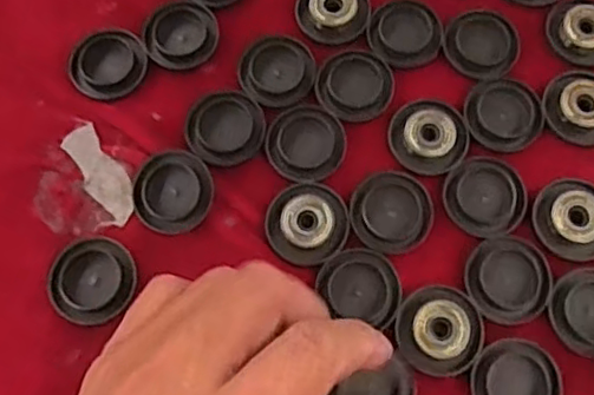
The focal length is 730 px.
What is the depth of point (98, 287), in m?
0.285
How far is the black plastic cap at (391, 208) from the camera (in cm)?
29.6
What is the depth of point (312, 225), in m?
0.291
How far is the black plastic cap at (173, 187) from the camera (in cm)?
29.9
